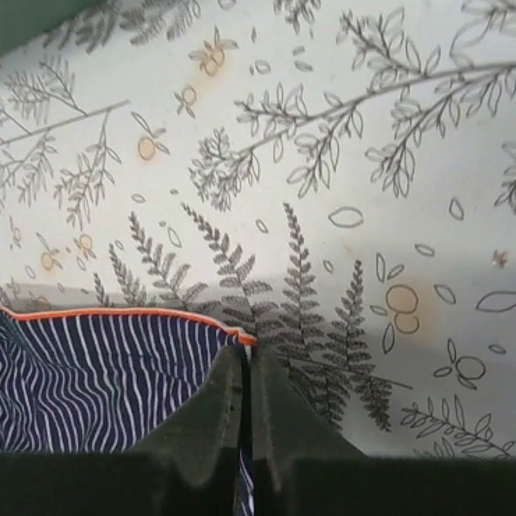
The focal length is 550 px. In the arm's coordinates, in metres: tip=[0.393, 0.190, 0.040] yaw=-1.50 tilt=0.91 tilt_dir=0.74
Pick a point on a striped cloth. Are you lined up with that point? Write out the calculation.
Striped cloth: pixel (88, 380)
Going straight down, the gripper lands at: (301, 338)
Offset right in the picture ≈ -0.112 m
Offset up in the picture ≈ -0.040 m
Picture right, in the arm's axes = (cos(yaw), sin(yaw)) = (cos(-1.50), sin(-1.50)) = (0.071, -0.997)
Picture up, in the arm's axes = (-sin(yaw), cos(yaw)) = (0.997, 0.071)
Move = offset right × picture right + offset up × picture up = -0.112 × (0.071, -0.997) + (-0.040) × (0.997, 0.071) = (-0.048, 0.109) m
Goal = tip + move = (0.393, 0.190) + (-0.048, 0.109) = (0.345, 0.299) m
Distance to move = √((-0.048)² + 0.109²) = 0.119 m
Lined up (within 0.02 m)? 0.119 ≥ 0.02, so no
